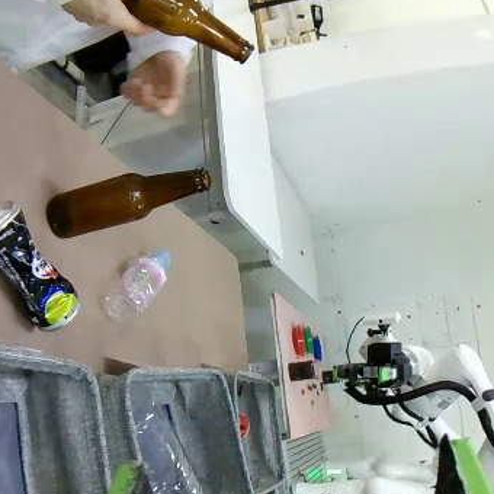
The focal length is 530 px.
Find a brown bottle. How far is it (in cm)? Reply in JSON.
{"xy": [122, 199], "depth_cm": 53.5}
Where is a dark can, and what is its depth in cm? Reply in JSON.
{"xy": [48, 295], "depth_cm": 48.3}
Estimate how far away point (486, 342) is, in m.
3.402
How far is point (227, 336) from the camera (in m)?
1.132
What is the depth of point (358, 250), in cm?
374.5
